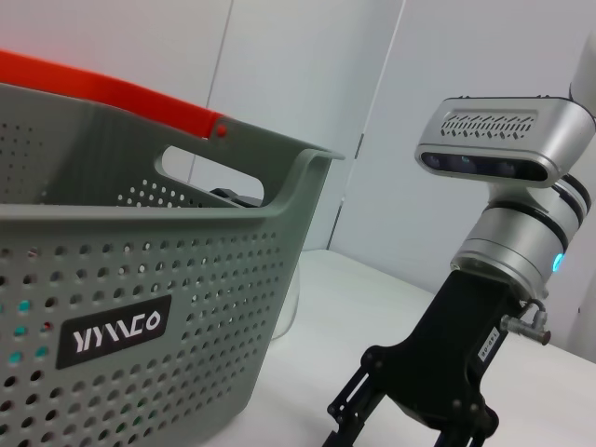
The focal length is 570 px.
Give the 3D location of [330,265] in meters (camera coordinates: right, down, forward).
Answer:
(0.059, 0.060, 0.883)

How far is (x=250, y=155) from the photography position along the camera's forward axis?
0.431 m

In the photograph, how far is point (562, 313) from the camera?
82.5cm

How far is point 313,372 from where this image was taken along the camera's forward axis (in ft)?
1.660

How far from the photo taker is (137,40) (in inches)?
20.41

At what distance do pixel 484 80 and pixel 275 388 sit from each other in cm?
60.8

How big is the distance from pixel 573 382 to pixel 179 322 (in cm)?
57.3

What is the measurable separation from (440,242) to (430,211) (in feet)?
0.167

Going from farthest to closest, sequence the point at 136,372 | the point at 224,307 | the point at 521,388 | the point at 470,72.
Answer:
the point at 470,72 > the point at 521,388 > the point at 224,307 > the point at 136,372

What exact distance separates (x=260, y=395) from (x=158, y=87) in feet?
1.020

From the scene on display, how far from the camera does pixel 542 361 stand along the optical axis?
2.365 feet

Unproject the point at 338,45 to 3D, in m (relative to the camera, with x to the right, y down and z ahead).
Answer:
(0.064, -0.253, 0.792)

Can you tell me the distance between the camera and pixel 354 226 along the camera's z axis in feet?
3.173

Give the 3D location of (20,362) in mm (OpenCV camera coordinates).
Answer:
(-100, 50, 212)

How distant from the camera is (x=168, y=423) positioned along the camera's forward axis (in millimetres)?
304

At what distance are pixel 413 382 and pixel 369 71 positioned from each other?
65.5 centimetres

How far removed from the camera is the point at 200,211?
10.10 inches

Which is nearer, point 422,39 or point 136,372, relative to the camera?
point 136,372

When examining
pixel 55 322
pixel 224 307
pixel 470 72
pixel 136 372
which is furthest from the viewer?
pixel 470 72

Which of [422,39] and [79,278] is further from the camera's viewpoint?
[422,39]

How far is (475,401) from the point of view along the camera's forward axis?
307 mm

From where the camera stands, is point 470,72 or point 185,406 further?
point 470,72

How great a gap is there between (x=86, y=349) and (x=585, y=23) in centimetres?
80.7
